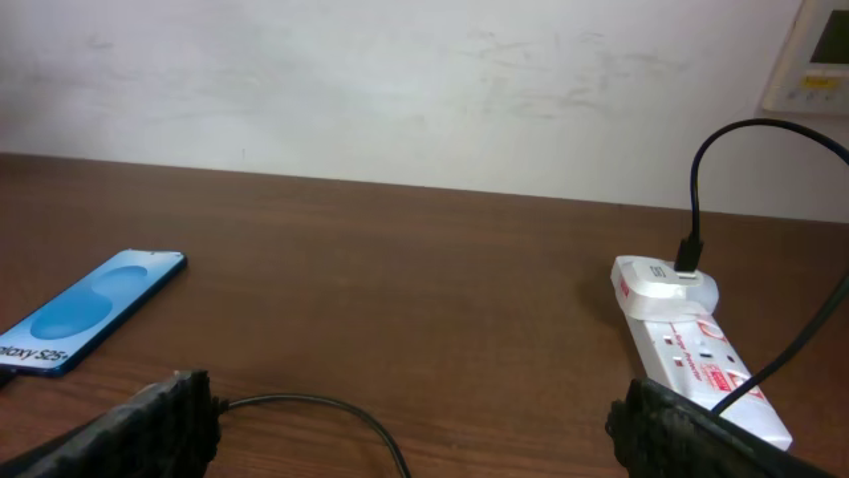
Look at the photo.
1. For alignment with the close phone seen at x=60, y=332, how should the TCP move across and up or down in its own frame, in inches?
left: 11.1; down: 5.3
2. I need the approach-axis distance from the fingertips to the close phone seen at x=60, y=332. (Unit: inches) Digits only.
7.8
